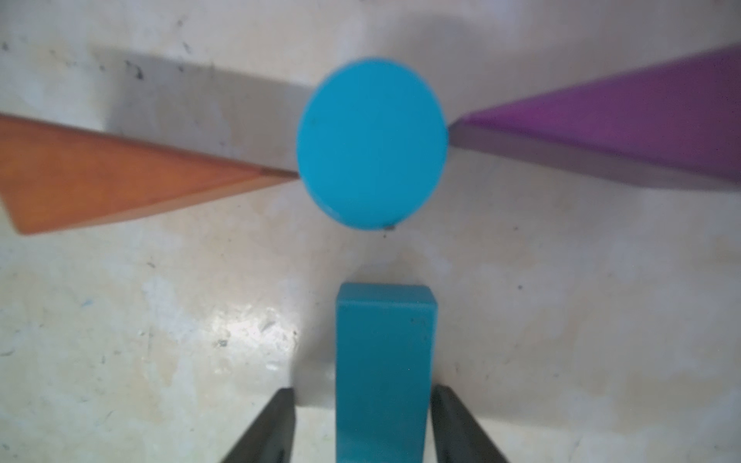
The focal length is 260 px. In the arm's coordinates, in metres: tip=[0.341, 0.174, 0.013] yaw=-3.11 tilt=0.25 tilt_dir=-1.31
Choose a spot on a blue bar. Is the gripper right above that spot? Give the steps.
Blue bar: at (384, 361)
Where the gripper would land: (367, 394)
Error right in the image ≈ 0.007 m
Error up in the image ≈ 0.023 m
Image right, in the arm's axes = (cos(yaw), sin(yaw)) = (cos(-3.11), sin(-3.11)) = (-1.000, -0.032)
Image up, in the arm's axes = (-sin(yaw), cos(yaw)) = (0.032, -1.000)
Move = error right × image right + error up × image up = 0.007 × (-1.000, -0.032) + 0.023 × (0.032, -1.000) = (-0.006, -0.023) m
Goal = tip + move = (0.341, 0.174) + (-0.006, -0.023) = (0.335, 0.151) m
Distance to move = √((-0.006)² + (-0.023)²) = 0.024 m
Lined up (within 0.02 m)? 0.024 ≥ 0.02, so no
